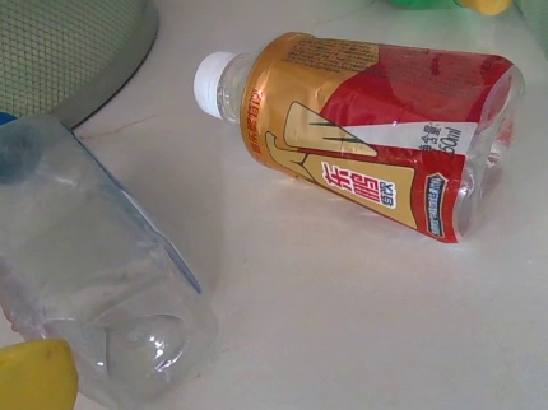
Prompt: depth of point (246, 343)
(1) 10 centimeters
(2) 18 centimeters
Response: (2) 18 centimeters

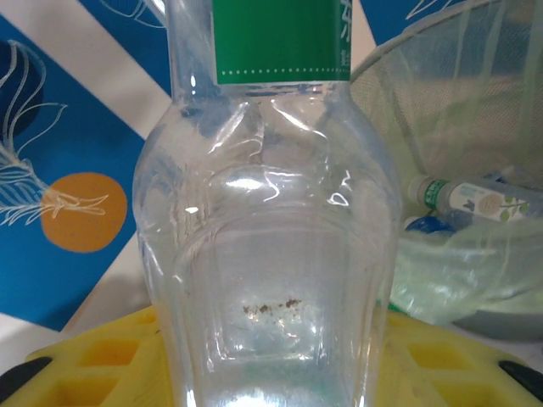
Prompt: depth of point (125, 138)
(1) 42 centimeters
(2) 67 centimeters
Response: (2) 67 centimeters

